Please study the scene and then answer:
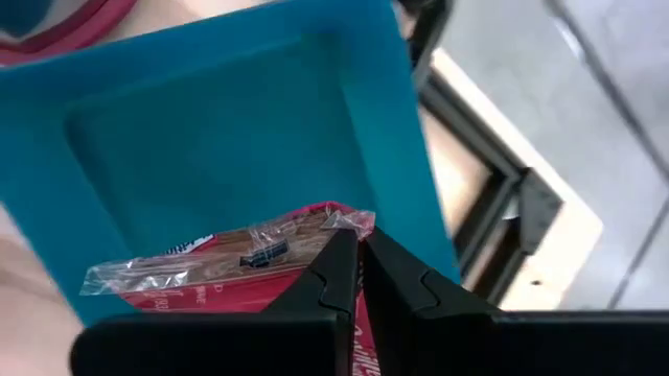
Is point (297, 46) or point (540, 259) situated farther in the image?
point (540, 259)

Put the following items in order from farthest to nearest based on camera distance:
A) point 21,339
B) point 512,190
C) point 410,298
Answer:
point 512,190
point 21,339
point 410,298

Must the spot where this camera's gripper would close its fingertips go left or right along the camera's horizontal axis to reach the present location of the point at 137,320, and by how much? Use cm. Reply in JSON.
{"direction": "left", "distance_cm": 3.1}

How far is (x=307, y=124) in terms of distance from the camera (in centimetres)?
23.9

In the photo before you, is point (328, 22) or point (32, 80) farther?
point (328, 22)

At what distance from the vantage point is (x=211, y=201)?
0.224 meters

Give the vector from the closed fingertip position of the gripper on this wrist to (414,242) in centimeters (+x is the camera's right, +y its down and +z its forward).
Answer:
(4.7, 2.2, 13.5)

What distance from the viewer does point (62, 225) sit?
16.0cm

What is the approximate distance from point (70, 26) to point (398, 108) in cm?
17.7

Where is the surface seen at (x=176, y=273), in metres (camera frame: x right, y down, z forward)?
(-0.053, 0.029, 0.113)

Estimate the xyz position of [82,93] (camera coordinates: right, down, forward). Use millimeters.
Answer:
(-134, -50, 180)

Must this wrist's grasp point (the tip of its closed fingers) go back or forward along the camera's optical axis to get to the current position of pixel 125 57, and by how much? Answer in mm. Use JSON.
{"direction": "forward", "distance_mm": 46}

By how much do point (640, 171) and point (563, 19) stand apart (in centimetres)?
95.7

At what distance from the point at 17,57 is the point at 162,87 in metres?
0.063

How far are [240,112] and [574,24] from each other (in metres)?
1.591

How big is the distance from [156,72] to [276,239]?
0.136 m

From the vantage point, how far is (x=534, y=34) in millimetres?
1223

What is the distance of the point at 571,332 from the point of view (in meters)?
0.034

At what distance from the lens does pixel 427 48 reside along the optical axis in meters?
0.232

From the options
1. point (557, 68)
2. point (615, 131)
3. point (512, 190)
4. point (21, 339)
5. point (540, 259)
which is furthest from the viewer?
point (615, 131)

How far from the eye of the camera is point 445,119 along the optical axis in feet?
0.896

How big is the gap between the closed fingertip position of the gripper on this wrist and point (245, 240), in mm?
42

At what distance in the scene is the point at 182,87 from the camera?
204 mm

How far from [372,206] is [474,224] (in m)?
0.101

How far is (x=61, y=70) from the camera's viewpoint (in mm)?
147

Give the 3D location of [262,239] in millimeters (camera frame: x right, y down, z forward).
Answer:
(-24, 18, 117)

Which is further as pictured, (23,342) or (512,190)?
(512,190)
